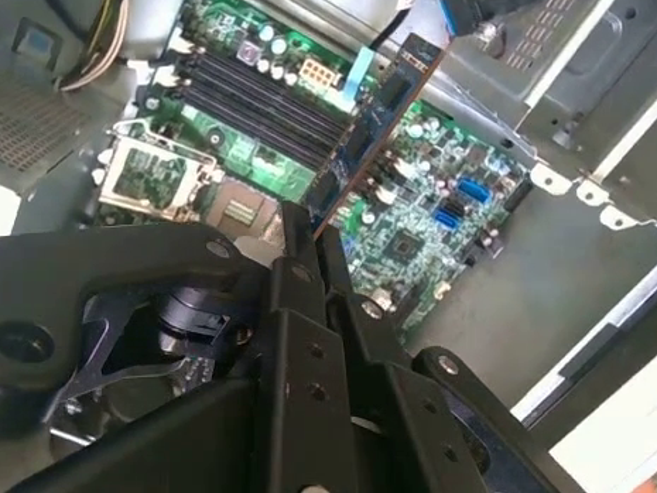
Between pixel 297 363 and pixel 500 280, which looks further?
pixel 500 280

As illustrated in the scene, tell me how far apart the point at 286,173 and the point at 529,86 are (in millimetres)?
176

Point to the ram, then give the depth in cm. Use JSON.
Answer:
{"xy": [373, 132], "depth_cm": 14.6}

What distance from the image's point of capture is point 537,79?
0.22 meters

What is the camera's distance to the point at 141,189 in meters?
0.36

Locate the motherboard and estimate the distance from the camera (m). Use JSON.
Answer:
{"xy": [423, 201], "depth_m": 0.376}

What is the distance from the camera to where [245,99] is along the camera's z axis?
13.17 inches

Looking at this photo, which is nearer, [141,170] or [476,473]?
[476,473]

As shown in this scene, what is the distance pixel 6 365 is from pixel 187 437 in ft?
0.08

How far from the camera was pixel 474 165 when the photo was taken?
0.36 m

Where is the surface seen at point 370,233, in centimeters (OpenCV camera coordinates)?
(2.8, -0.9, 38.6)

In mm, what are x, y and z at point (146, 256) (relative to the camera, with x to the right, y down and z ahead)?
(-33, 2, 99)

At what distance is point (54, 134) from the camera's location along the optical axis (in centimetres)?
27.0

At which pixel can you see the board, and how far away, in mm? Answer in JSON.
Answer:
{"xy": [280, 175], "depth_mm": 364}

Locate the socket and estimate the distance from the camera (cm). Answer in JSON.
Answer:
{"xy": [153, 173], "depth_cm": 35.9}

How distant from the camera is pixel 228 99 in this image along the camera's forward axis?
33.4 centimetres

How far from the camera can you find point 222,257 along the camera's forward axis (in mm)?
115

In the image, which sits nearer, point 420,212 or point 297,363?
point 297,363

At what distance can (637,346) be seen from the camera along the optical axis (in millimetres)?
241

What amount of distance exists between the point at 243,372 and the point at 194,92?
268mm
